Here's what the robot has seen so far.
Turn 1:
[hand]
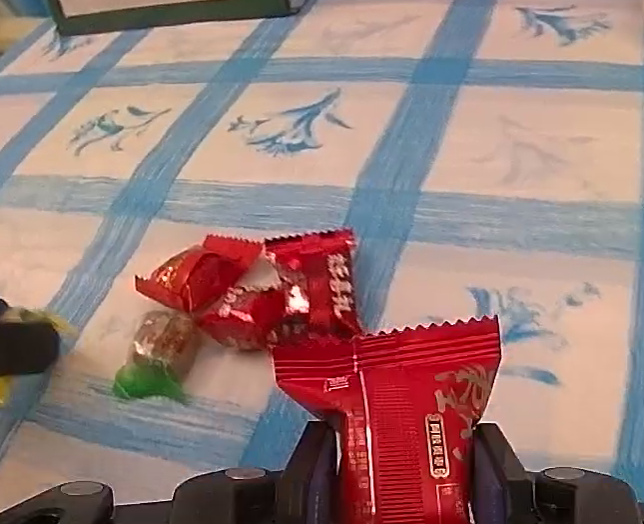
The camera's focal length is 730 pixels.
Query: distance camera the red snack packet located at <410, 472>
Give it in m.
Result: 0.128
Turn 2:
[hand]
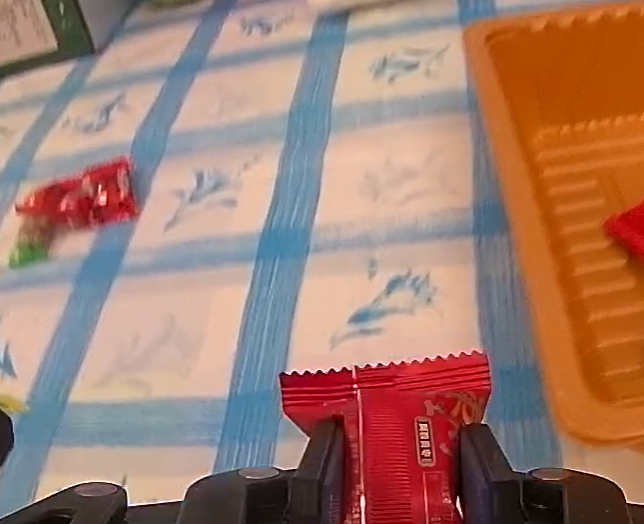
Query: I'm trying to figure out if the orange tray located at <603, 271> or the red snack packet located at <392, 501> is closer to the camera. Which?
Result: red snack packet
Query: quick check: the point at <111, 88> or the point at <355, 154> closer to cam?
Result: point at <355, 154>
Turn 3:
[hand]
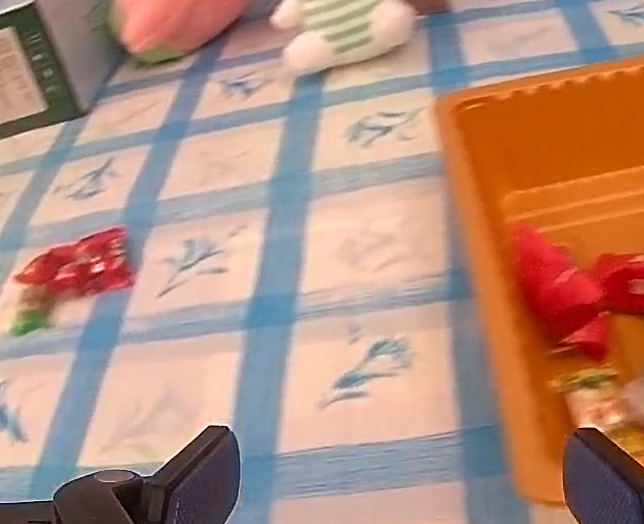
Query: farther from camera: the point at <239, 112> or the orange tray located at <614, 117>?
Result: point at <239, 112>
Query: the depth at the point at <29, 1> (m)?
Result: 0.640
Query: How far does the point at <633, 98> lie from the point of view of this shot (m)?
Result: 0.427
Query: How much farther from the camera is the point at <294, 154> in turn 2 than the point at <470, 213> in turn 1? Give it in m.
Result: 0.176
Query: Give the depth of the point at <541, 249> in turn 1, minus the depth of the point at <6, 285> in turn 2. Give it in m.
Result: -0.182
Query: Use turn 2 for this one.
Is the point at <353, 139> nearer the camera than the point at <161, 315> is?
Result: no
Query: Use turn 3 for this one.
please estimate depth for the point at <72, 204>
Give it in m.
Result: 0.591
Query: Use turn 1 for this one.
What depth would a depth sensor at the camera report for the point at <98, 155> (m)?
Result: 0.397
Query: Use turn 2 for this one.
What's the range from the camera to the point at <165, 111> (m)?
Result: 0.557
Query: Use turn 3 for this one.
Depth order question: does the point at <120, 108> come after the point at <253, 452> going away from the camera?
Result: yes
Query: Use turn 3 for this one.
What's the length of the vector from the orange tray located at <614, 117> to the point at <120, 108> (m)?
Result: 0.466
